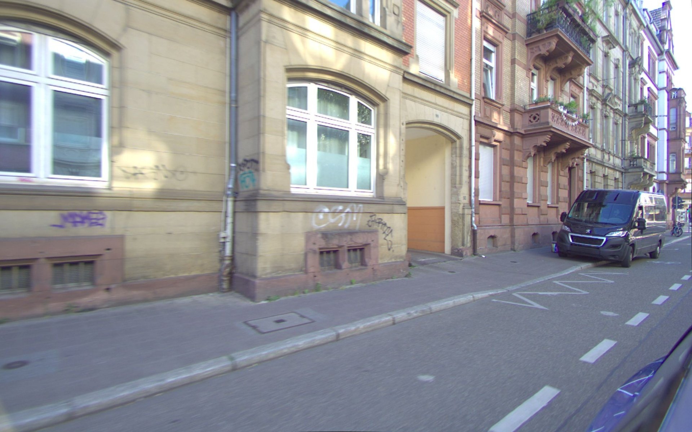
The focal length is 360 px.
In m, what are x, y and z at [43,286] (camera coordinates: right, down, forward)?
(-3.99, 0.96, 4.79)

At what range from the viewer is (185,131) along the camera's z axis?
611 centimetres

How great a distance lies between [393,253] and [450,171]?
5443 mm

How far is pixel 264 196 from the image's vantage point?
5873 mm

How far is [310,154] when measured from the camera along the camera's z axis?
6.91 metres

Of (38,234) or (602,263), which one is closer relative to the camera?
(38,234)

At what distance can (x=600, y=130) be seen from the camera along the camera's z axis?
2157cm

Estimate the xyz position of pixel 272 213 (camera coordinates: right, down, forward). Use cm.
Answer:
(-115, 3, 597)

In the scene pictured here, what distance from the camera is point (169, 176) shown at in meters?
5.94

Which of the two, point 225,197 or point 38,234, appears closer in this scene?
point 38,234

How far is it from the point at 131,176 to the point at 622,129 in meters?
30.3

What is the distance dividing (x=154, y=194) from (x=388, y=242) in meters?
4.64

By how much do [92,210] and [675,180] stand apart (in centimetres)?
4684

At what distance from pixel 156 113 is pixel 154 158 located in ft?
2.31

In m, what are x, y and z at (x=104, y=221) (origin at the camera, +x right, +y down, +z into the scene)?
(-3.50, 0.14, 5.29)

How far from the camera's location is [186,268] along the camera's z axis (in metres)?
6.06

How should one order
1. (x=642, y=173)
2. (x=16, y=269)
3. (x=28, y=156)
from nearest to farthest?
1. (x=16, y=269)
2. (x=28, y=156)
3. (x=642, y=173)

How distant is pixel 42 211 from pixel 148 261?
1492 millimetres

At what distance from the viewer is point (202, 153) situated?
6.29 metres

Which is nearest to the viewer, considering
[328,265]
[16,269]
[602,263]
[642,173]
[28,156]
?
[16,269]

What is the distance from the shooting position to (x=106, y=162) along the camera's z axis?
18.5 ft

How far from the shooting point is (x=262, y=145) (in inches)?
234
